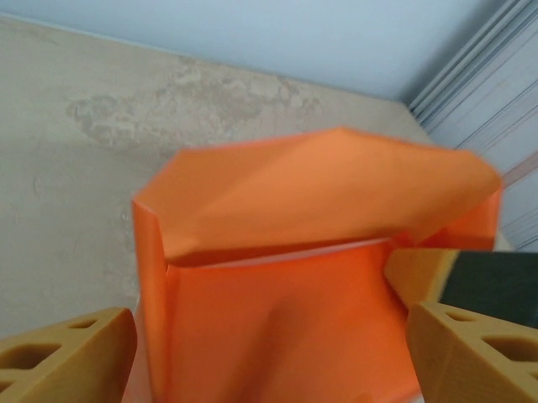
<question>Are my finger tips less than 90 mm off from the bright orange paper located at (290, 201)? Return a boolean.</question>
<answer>True</answer>
